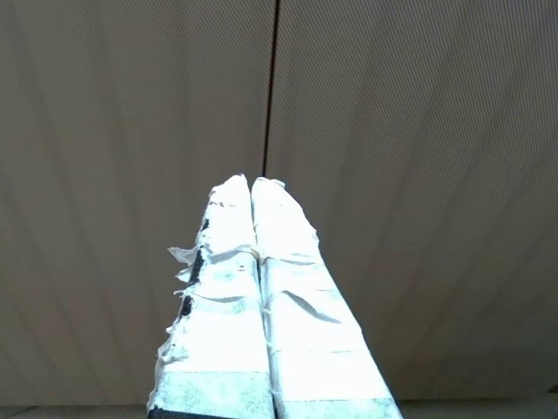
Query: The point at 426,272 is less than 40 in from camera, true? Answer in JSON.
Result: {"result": true}
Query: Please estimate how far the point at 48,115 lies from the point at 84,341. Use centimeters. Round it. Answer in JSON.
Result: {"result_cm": 32}
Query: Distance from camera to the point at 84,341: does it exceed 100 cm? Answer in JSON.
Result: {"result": false}
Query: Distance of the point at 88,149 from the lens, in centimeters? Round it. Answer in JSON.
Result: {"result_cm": 33}
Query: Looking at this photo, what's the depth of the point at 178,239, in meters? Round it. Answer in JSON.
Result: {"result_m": 0.41}
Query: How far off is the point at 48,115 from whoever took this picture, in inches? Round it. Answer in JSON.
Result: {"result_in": 12}
